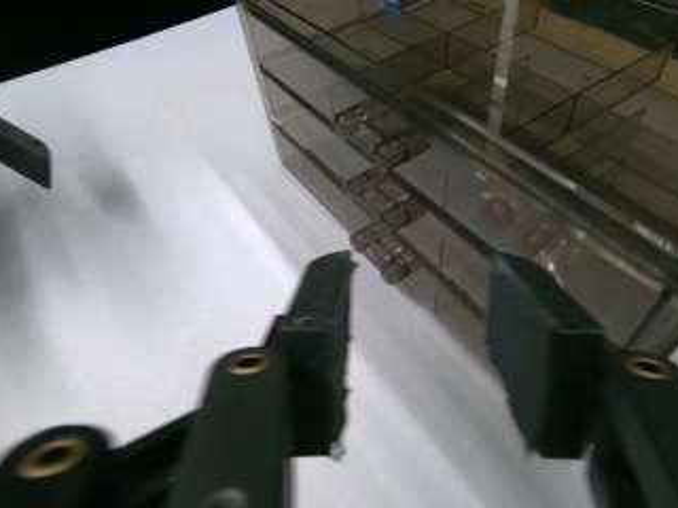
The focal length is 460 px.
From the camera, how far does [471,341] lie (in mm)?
194

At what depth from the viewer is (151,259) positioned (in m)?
0.268

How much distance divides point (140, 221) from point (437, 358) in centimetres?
19.8

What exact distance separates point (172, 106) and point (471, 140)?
30.4 cm

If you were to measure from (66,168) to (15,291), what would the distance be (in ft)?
0.355

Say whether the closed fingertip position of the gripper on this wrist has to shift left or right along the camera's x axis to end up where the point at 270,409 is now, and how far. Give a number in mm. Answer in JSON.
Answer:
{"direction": "left", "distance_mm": 26}

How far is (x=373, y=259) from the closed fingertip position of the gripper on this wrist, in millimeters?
124

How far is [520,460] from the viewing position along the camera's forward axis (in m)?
0.170

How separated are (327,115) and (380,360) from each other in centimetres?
11.3

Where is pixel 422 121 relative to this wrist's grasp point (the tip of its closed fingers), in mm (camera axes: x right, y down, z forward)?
(10, -49, 36)

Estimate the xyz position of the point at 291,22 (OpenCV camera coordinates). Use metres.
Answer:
(-0.020, -0.099, 0.198)

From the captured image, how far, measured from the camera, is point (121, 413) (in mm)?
209

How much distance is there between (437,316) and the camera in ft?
0.688

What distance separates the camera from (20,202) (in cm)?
31.9

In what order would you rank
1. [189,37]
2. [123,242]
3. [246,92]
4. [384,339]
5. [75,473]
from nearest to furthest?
[75,473] → [384,339] → [123,242] → [246,92] → [189,37]

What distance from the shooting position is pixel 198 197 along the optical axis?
29.6 centimetres

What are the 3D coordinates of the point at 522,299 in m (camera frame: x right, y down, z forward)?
(0.033, 0.008, 0.080)

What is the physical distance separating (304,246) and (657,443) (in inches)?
8.48

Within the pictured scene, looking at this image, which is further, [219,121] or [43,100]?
[43,100]

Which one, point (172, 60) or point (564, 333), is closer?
point (564, 333)

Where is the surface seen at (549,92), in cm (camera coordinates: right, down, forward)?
(11.8, -9.0, 24.7)

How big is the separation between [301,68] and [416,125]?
0.079m

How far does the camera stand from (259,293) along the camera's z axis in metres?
0.240

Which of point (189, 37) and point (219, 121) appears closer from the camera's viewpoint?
point (219, 121)

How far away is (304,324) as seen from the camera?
0.240 feet

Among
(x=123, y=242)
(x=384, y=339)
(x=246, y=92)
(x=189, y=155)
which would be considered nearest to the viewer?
(x=384, y=339)

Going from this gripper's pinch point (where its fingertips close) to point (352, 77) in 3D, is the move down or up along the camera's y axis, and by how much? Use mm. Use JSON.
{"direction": "up", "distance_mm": 72}
